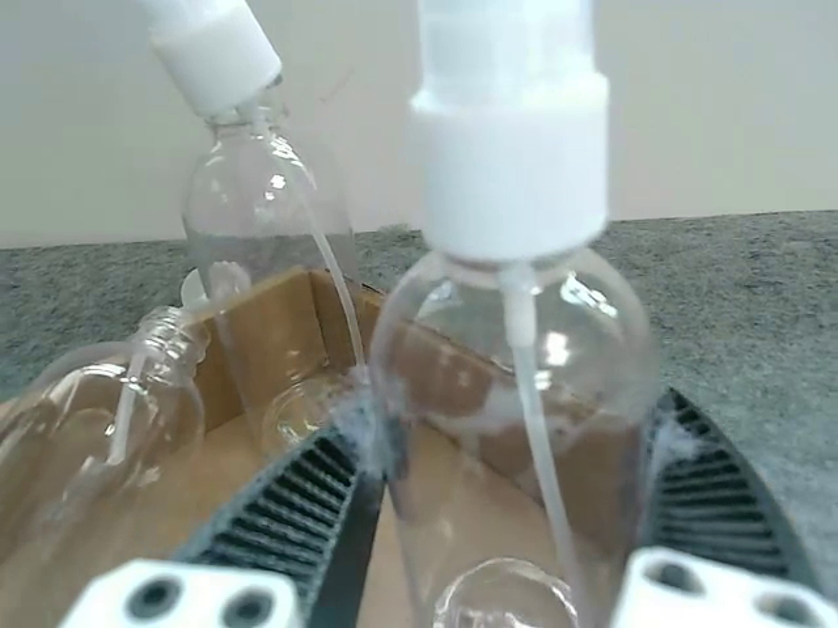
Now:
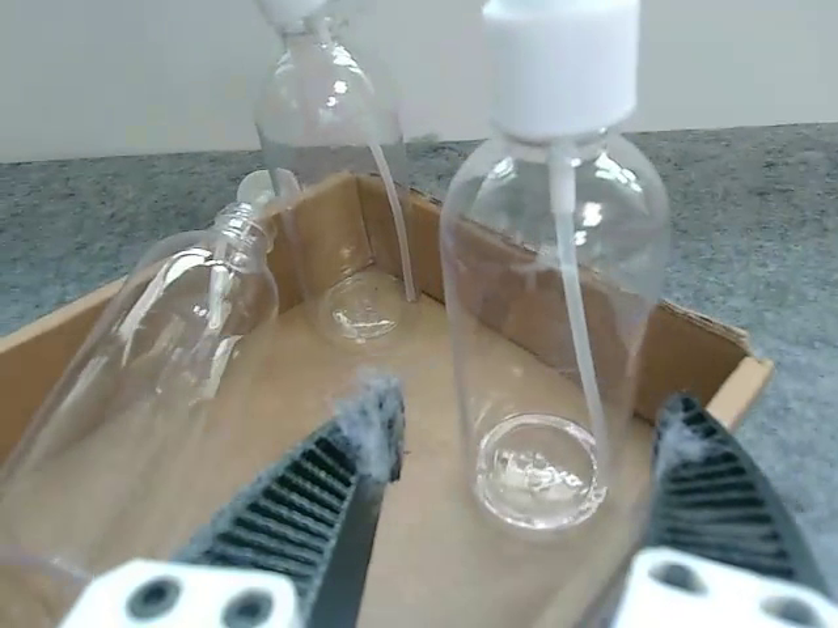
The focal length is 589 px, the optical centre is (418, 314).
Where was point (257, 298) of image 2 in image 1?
[179, 417]
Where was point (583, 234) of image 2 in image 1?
[546, 375]
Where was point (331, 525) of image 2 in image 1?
on the gripper
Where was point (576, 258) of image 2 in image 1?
[542, 402]
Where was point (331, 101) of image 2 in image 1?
[268, 196]
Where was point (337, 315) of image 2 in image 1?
[281, 430]
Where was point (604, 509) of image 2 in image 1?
out of view
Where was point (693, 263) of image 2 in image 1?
[681, 365]
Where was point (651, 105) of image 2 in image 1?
[627, 193]
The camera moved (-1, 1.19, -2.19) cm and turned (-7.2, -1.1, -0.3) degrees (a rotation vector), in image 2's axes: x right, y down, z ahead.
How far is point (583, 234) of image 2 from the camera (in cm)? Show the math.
In image 1: (546, 375)
Lens distortion: small
With the camera's turn undone = (546, 375) rotated by (7.2, 1.1, 0.3) degrees = (557, 302)
Disparity in y = 302 - 234 = 68 px
Pixels from centre = 302 - 314 = -12 px
Depth = (focal length * move down - pixels from centre * move ahead) / disparity = (589 * 1.19 - (-12) * (-2.19)) / 68 = (700.91 - 26.28) / 68 = 674.63 / 68 = 9.9 cm
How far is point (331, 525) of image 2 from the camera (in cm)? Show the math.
In image 1: it moves with the camera, so can't triangulate
Depth by eye ~ 8.9 cm
